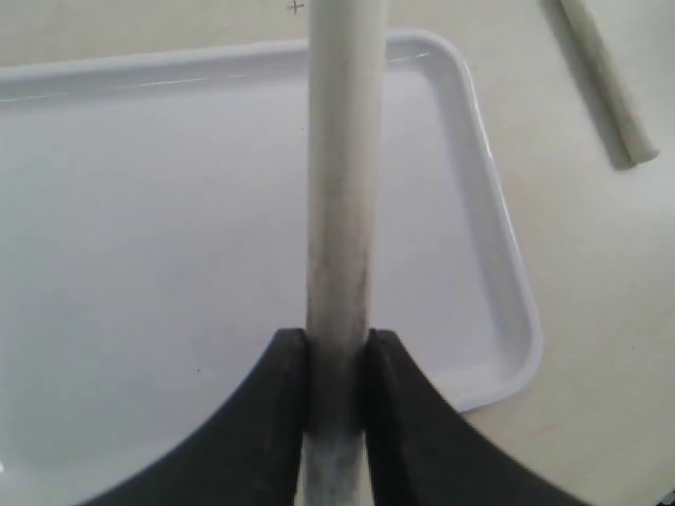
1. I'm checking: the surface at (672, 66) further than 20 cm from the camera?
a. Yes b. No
a.
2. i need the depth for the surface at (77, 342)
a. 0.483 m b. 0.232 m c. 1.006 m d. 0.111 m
b.
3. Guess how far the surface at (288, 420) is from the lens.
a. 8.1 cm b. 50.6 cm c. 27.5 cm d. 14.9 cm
a.
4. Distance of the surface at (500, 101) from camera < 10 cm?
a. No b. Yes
a.
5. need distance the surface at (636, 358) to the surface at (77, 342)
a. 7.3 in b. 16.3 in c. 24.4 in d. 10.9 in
d.
